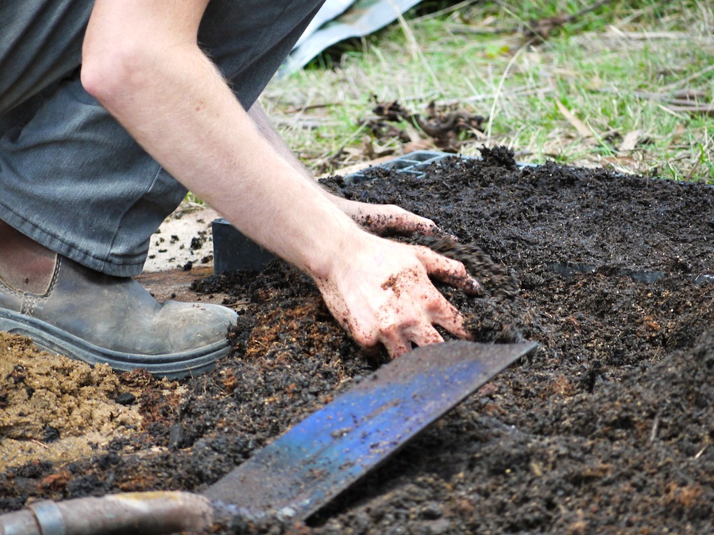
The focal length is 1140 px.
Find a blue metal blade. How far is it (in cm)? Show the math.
Pixel: (360, 429)
Edges: (226, 504), (535, 344)
Size in the image = sqrt((535 - 226)**2 + (504 - 344)**2) = 348 px
Actual size ~ 29.0 cm
Depth = focal length * actual size / size in the image = 1140 * 29.0 / 348 = 95.0 cm
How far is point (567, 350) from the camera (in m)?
1.172
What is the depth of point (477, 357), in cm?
99.6
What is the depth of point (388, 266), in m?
1.082
